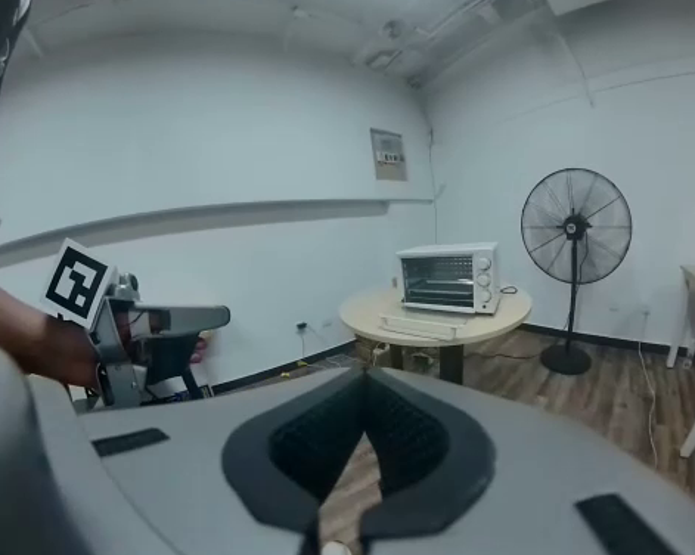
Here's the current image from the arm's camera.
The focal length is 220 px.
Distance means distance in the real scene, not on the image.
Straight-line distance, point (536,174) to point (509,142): 43cm.
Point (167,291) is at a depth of 145cm.
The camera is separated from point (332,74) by 174cm.
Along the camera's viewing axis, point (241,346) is 174cm out.
